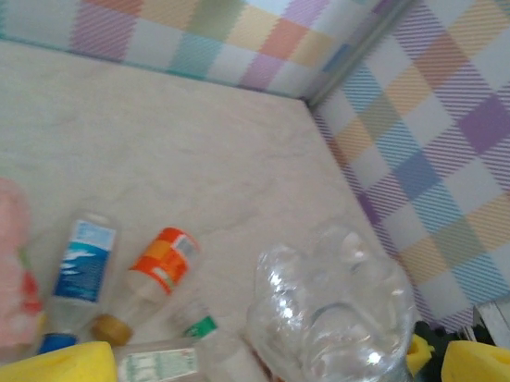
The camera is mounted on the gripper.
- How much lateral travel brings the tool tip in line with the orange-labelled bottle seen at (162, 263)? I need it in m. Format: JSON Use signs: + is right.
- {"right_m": -0.132}
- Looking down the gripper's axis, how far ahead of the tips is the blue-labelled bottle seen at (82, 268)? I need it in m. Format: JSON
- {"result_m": 0.244}
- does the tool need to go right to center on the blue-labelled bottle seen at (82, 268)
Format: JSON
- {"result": false}
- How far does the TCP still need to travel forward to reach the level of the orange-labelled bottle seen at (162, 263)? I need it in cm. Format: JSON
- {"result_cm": 29.1}
